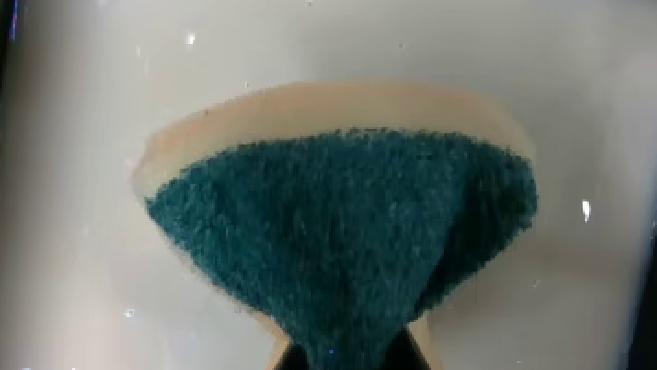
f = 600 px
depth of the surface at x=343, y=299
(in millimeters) 79 mm
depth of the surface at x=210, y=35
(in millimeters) 138 mm
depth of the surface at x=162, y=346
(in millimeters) 150 mm
